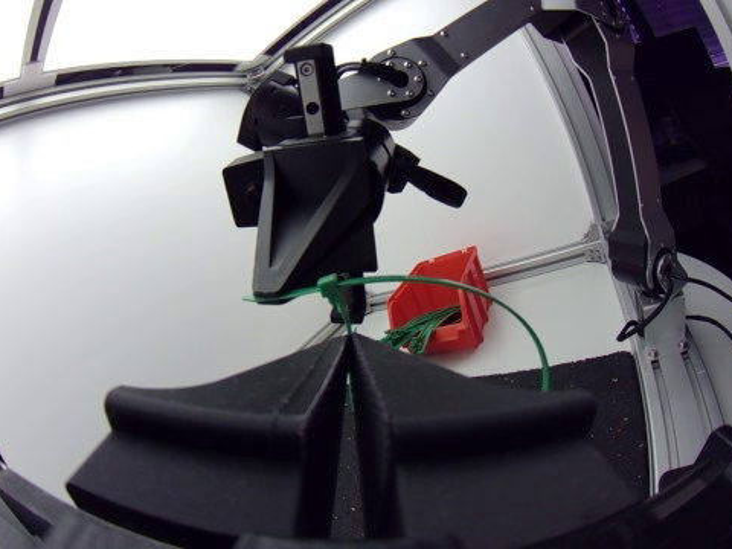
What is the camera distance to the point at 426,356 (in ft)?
2.069

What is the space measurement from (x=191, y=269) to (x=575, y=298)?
2.518ft

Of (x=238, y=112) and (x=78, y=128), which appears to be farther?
(x=238, y=112)

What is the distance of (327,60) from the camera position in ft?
0.461

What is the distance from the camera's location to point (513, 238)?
0.755m

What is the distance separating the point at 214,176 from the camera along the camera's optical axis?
754 mm

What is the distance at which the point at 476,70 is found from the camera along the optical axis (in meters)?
0.635

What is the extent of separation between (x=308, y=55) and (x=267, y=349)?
735mm

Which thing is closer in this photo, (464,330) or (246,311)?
(464,330)

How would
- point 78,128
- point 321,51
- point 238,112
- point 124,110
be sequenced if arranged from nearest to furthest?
point 321,51 → point 78,128 → point 124,110 → point 238,112

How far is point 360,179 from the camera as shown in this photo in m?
0.146

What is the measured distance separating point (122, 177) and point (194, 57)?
352 mm

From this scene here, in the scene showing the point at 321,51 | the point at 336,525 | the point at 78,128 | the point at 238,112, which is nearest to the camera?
the point at 321,51

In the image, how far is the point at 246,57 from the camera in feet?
2.480

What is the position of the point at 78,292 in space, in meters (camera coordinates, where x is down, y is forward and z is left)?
(0.043, 0.457, 0.505)

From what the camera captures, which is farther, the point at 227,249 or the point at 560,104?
the point at 227,249

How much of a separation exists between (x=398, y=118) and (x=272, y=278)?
188 mm

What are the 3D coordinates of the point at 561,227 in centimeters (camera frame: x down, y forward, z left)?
(-9.7, 68.7, -44.3)

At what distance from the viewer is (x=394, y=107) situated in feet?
0.777

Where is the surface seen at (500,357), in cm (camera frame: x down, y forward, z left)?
(13.6, 51.7, -21.7)

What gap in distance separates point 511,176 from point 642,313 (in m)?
0.469

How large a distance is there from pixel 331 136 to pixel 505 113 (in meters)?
0.655

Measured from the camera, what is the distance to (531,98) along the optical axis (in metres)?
0.607
